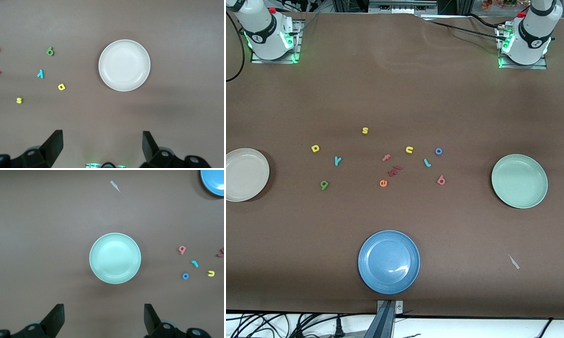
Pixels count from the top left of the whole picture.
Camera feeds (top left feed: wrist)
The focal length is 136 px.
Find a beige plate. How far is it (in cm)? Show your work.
Location: (124, 65)
Edge pixels: (98, 65), (150, 65)
Apparent span = 150 - 98 = 52 px
Real span: about 20.0 cm
Distance from the camera = focal length * real span / apparent span = 136 * 20.0 / 52 = 52.3 cm
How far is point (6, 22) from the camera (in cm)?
50.2
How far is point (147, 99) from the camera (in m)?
0.58
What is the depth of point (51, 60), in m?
0.54
